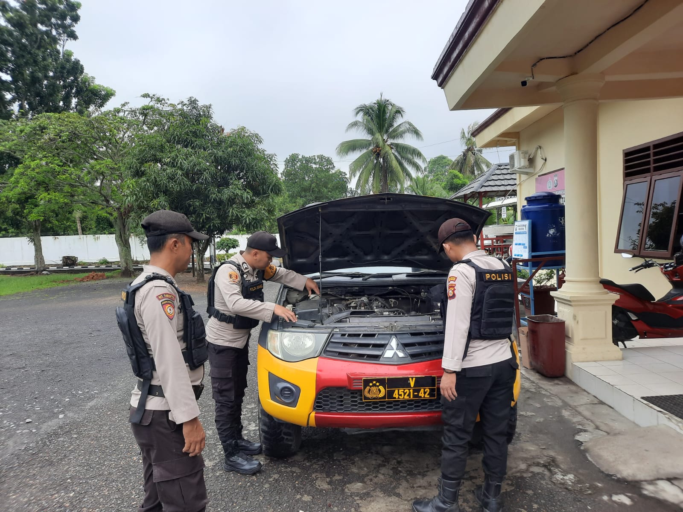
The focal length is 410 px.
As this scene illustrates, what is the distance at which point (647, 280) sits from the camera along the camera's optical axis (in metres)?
6.14

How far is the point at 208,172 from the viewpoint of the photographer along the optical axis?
11773mm

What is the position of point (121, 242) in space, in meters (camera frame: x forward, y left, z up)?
(17.70, 9.49, 0.56)

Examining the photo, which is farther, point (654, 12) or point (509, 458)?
point (654, 12)

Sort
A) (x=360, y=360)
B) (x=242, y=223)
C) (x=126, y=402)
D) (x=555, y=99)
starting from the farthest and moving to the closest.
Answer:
(x=242, y=223) → (x=555, y=99) → (x=126, y=402) → (x=360, y=360)

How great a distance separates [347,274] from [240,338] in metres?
1.39

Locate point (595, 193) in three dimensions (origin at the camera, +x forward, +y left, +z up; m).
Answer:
(4.28, -2.64, 0.65)

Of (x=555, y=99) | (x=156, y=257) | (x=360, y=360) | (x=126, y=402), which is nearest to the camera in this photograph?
(x=156, y=257)

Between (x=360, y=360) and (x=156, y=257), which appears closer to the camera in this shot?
(x=156, y=257)

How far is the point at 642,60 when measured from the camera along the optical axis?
14.6 feet

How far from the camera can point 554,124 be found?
826 centimetres

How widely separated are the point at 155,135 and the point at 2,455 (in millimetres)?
11011

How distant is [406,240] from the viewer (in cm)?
400

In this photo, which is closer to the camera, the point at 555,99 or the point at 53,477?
the point at 53,477

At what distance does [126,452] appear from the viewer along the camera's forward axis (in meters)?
3.05

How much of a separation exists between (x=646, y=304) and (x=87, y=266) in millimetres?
26654

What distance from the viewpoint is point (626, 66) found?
4.46 metres

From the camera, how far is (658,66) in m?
4.47

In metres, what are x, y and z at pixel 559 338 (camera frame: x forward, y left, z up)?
(4.24, -2.25, -0.85)

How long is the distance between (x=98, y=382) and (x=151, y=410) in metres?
3.69

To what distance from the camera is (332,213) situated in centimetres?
352

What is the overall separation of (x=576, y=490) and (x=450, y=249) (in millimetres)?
1613

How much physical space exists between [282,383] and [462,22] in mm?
3651
